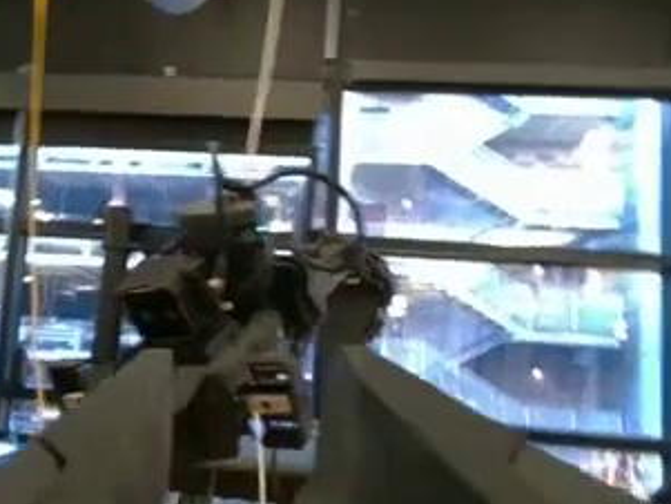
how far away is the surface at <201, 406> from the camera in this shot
Approx. 0.41 m.
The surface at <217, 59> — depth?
Approx. 3.21 m.
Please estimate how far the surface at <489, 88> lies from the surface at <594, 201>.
Approx. 0.68 m.
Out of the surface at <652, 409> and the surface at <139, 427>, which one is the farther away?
The surface at <652, 409>.
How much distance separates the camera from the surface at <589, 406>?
Approx. 3.41 m.
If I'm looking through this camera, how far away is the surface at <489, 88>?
Approx. 3.39 m.
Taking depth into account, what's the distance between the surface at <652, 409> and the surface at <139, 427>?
Approx. 3.65 m.
